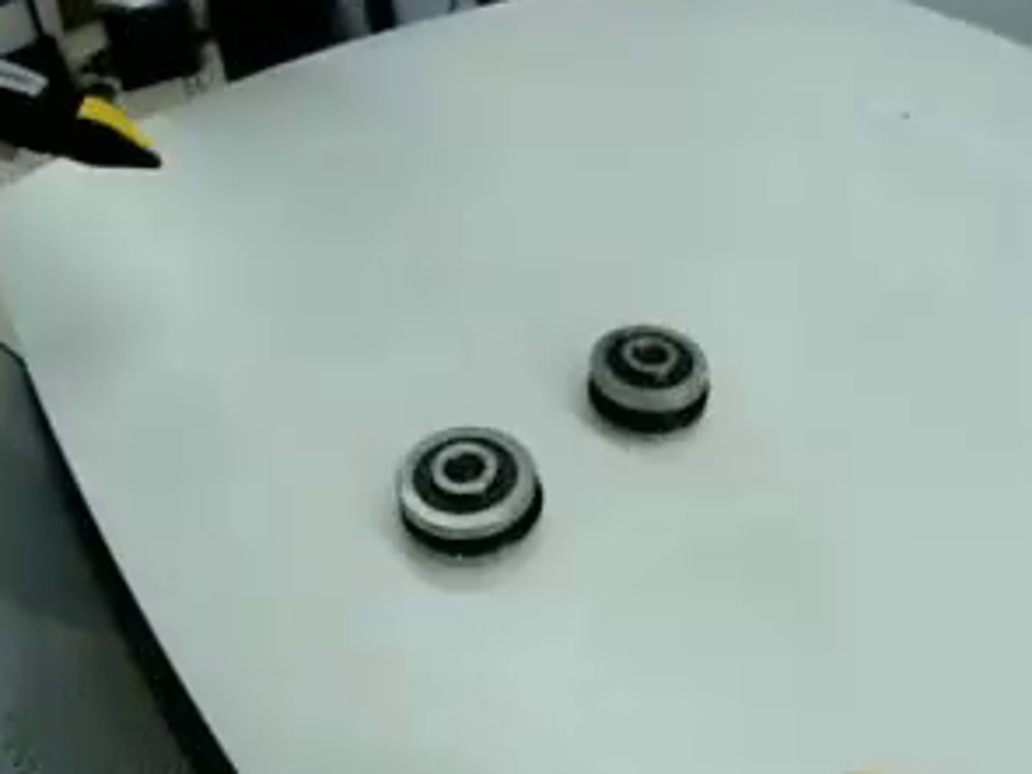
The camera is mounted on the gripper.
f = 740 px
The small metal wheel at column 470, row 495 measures 3.9 centimeters across.
